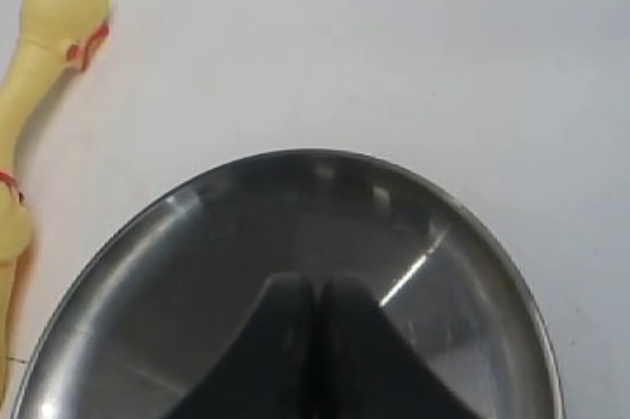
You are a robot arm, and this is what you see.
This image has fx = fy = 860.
**Straight-line distance, gripper fingertips to the plate at (184,281) (mm)?**
Roughly 331 mm

